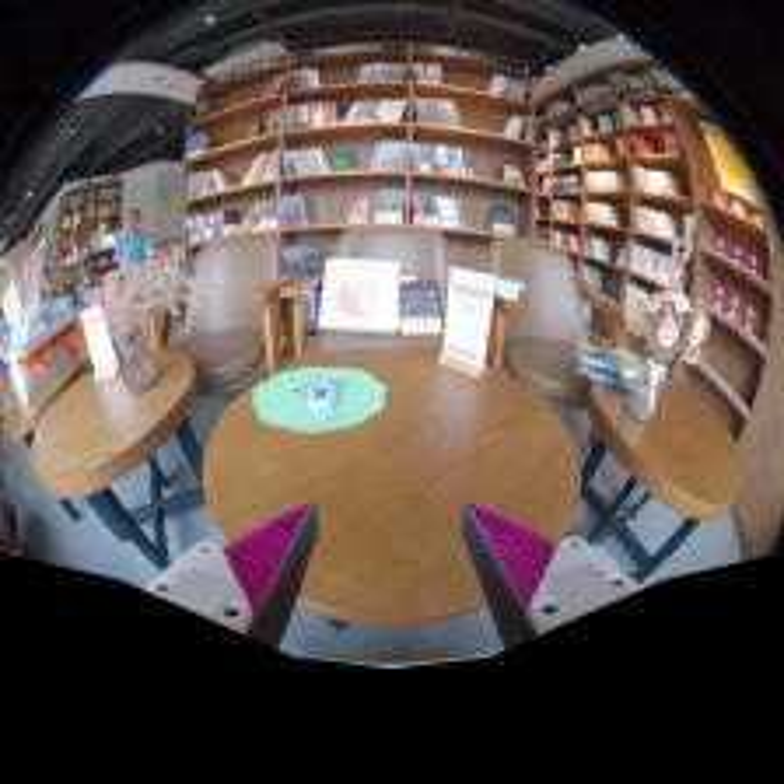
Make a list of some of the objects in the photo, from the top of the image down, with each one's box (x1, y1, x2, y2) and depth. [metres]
1. stack of books: [371, 140, 406, 172]; 1.573 m
2. stack of books: [413, 144, 472, 175]; 1.549 m
3. stack of books: [284, 147, 332, 175]; 1.558 m
4. stack of books: [413, 192, 469, 231]; 1.771 m
5. brown leather chair: [172, 234, 284, 392]; 1.080 m
6. brown leather chair: [494, 238, 588, 410]; 1.145 m
7. framed picture: [318, 259, 399, 332]; 1.130 m
8. white sign stand: [438, 266, 494, 378]; 0.589 m
9. stack of books: [574, 340, 640, 388]; 0.649 m
10. round wooden side table: [206, 350, 581, 626]; 0.370 m
11. glass vase: [623, 357, 668, 420]; 0.479 m
12. green placemat: [252, 368, 388, 434]; 0.555 m

